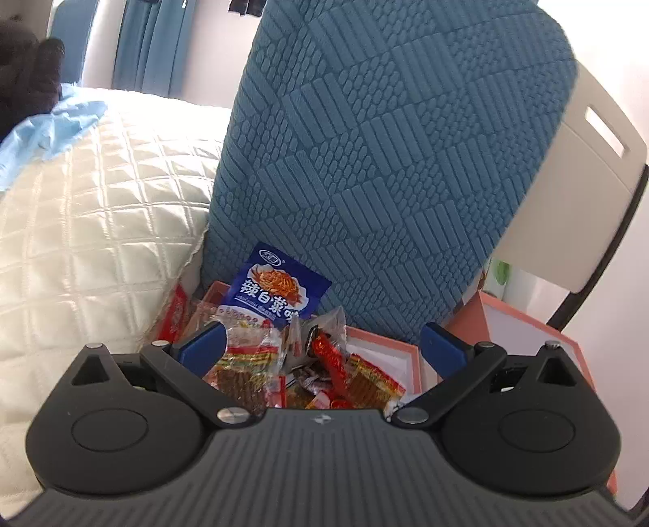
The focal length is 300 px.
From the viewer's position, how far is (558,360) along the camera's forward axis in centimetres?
7.5

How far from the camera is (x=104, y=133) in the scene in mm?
387

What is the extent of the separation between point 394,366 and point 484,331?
0.142 meters

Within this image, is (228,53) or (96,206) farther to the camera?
(228,53)

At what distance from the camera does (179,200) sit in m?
0.338

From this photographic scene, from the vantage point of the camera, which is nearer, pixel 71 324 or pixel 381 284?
pixel 71 324

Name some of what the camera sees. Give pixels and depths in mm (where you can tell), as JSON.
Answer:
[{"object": "blue packet", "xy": [276, 292], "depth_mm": 420}, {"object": "clear packet", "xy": [243, 361]}, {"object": "red wrapper", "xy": [331, 353], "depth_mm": 376}, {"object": "blue cushion", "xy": [385, 162], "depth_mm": 319}]

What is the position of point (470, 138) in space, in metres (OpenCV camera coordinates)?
(0.160, -0.134, 0.297)

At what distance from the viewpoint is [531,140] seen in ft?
0.922

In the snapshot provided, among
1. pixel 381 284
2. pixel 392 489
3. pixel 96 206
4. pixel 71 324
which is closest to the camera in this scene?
pixel 392 489

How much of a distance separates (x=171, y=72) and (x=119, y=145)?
1858mm

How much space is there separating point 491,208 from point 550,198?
0.132 meters

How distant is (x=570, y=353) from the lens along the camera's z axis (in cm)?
44.0

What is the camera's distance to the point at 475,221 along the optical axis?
348 millimetres

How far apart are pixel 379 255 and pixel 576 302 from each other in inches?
18.11

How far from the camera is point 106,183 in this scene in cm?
29.8

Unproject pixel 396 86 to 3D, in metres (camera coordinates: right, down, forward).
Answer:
(0.071, -0.176, 0.272)

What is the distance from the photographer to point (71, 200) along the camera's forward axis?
259 millimetres
